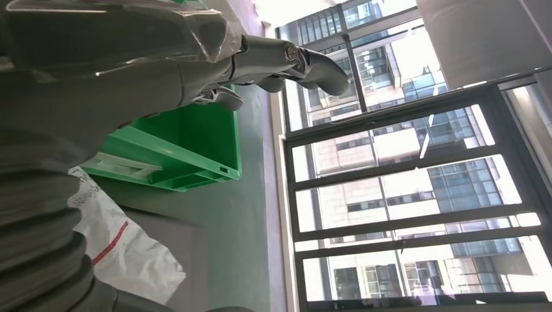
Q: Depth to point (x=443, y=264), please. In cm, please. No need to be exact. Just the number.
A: 175
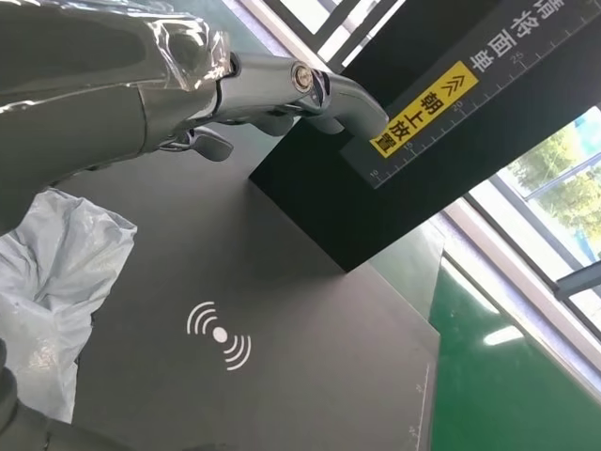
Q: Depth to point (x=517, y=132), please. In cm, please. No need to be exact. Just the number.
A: 29
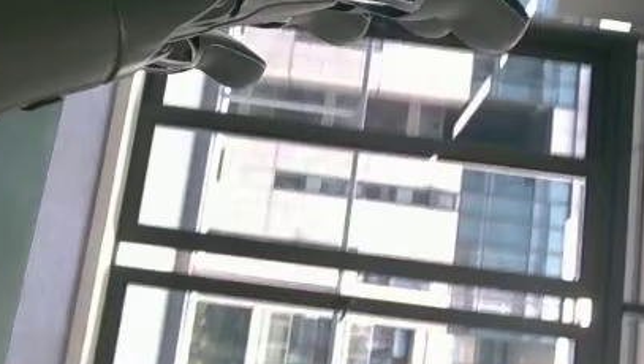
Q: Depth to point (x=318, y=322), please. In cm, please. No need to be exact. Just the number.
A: 218
